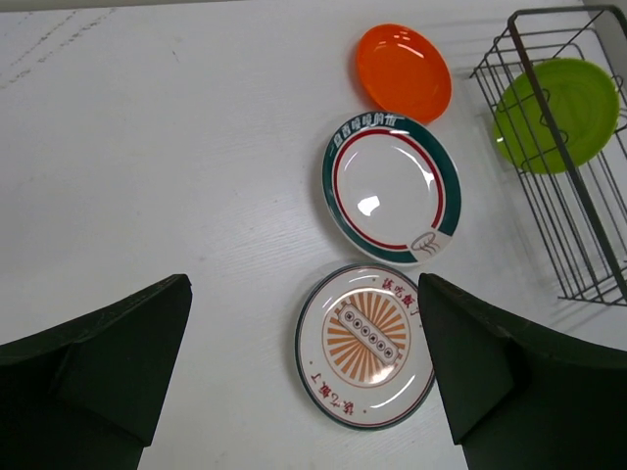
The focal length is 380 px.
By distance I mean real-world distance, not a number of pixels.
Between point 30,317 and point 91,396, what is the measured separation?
0.32 m

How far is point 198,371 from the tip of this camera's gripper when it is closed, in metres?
0.27

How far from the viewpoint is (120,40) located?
0.41 m

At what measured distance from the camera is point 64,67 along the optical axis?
385mm

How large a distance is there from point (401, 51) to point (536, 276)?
0.38 metres

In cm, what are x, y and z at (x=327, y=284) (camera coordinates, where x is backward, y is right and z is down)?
(-42.4, 1.3, 4.8)

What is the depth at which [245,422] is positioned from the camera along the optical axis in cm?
37.2

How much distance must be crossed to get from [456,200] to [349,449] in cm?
32.7

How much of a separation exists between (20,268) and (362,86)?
1.385 feet

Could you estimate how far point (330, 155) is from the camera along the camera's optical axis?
1.468 ft

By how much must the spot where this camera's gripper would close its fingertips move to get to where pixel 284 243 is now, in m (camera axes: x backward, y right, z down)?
(-0.275, -0.029, -0.013)

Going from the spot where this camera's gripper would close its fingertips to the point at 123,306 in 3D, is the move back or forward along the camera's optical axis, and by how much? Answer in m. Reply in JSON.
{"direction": "back", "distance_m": 0.042}

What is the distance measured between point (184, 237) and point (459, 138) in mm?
405

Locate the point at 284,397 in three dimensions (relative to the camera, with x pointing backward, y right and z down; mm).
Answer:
(-390, -32, 160)

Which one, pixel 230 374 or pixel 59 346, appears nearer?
pixel 59 346

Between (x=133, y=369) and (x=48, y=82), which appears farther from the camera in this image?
(x=48, y=82)

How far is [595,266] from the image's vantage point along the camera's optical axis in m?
0.59

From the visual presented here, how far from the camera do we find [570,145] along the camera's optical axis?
49.8 centimetres

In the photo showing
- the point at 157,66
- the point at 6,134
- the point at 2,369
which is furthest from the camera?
the point at 157,66

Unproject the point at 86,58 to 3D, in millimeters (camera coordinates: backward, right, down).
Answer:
(-394, -239, -190)

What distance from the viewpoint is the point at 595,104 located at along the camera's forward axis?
1.555 feet

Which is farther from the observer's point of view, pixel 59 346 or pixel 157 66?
pixel 157 66

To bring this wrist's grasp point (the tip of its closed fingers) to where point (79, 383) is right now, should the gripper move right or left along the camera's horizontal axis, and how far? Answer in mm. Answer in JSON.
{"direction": "left", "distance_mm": 45}

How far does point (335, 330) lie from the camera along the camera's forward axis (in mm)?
422

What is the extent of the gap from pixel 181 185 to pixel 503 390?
0.38m

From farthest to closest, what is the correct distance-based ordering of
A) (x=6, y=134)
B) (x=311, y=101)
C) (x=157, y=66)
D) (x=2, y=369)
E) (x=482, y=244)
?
(x=482, y=244), (x=311, y=101), (x=157, y=66), (x=6, y=134), (x=2, y=369)

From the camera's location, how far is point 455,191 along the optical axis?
504mm
